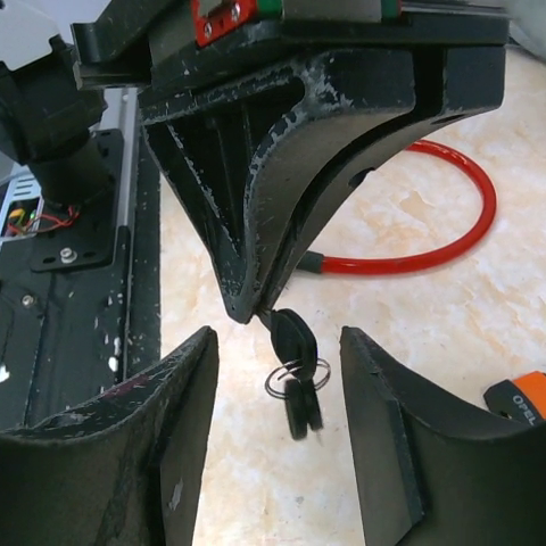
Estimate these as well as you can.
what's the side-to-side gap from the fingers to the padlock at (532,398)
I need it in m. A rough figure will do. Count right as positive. +0.16
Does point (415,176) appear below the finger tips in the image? no
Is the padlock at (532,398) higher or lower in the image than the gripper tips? lower
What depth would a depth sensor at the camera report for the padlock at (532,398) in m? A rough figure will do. 0.29
